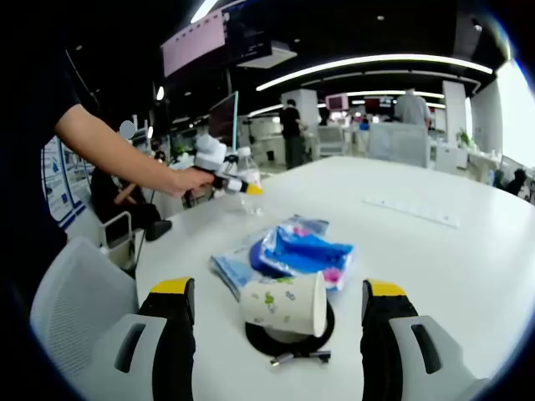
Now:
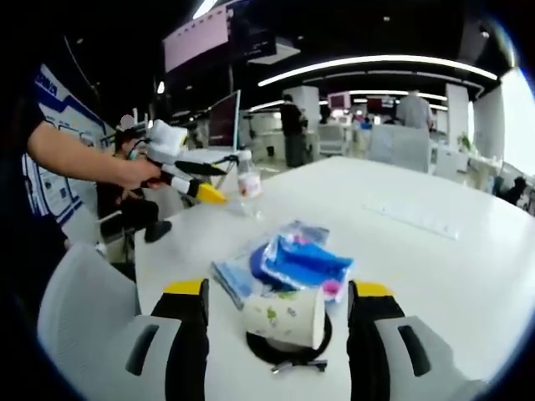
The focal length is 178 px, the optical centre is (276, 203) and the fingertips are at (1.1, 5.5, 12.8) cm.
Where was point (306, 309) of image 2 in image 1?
[305, 292]
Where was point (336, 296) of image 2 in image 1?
[337, 283]
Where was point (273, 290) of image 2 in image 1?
[272, 278]
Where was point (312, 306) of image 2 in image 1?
[312, 289]
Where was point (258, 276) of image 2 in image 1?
[258, 268]
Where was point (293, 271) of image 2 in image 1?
[293, 261]
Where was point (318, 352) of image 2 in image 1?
[320, 341]
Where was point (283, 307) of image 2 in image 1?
[282, 290]
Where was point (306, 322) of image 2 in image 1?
[305, 306]
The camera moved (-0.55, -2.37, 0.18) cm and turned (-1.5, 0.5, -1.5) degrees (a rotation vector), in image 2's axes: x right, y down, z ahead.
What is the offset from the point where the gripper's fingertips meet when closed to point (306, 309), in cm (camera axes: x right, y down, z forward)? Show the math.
Match in image 1: (305, 292)
Lens distortion: too large to triangulate
Depth ≈ 14.4 cm
Right of the camera ≈ 2.8 cm
Down from the camera ≈ 10.0 cm
Offset = (right, down, depth) − fingertips = (2.8, 10.0, 14.4) − (1.1, 5.5, 12.8) = (1.7, 4.5, 1.6) cm
Between the fingers? no
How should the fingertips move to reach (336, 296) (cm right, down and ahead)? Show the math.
Match in image 1: (337, 283)
Lens distortion: too large to triangulate
Depth ≈ 20.3 cm
Right of the camera ≈ 8.0 cm
Down from the camera ≈ 12.3 cm
Offset = (right, down, depth) − fingertips = (8.0, 12.3, 20.3) − (1.1, 5.5, 12.8) = (6.9, 6.8, 7.5) cm
Between the fingers? no
